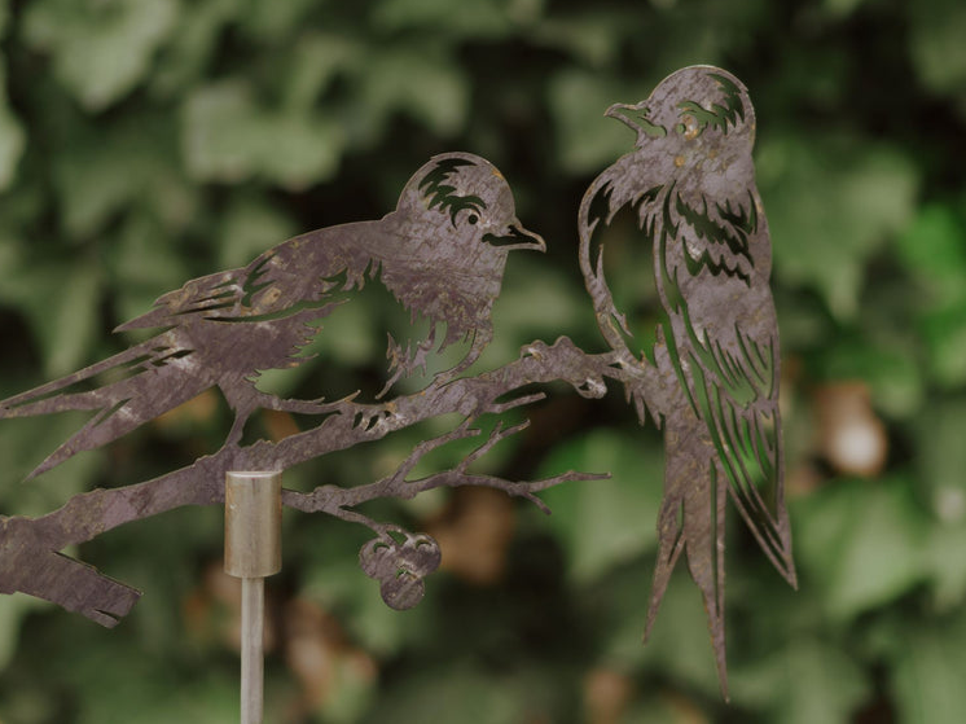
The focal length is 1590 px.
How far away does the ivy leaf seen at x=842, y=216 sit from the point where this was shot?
About 26.9in
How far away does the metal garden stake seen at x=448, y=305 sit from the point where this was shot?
About 18.5in
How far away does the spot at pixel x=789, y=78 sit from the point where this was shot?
About 27.9in
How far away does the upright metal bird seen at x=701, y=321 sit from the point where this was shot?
About 19.1in
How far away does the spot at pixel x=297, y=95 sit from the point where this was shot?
About 26.8in
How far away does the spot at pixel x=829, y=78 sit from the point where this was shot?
About 27.8in
